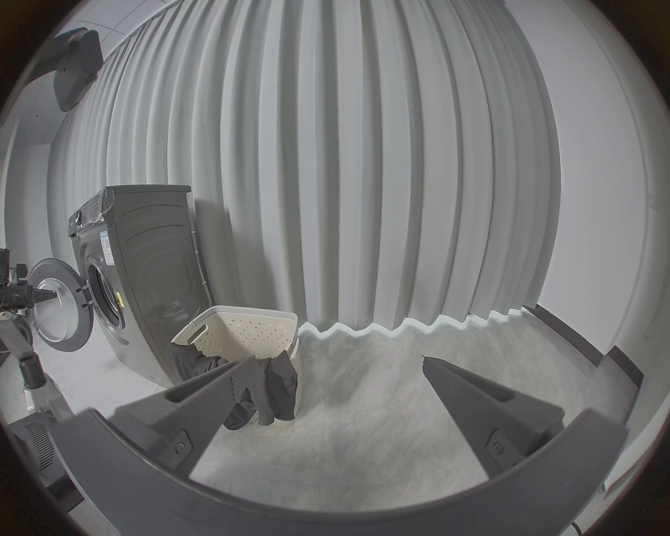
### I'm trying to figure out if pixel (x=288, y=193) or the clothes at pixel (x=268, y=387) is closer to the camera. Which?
the clothes at pixel (x=268, y=387)

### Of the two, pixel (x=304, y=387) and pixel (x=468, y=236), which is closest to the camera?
pixel (x=304, y=387)

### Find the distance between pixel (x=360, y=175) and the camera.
734 mm

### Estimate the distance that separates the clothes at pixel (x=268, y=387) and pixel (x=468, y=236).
1088 mm

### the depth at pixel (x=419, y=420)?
498 mm

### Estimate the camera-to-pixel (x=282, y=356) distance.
406 mm

